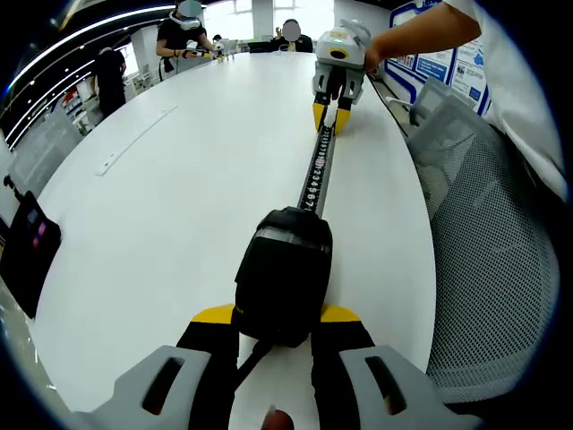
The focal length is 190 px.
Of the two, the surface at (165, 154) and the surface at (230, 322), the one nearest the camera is the surface at (230, 322).
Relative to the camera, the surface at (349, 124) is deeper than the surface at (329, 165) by 0.084 m.
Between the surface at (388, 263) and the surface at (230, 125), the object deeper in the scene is the surface at (230, 125).
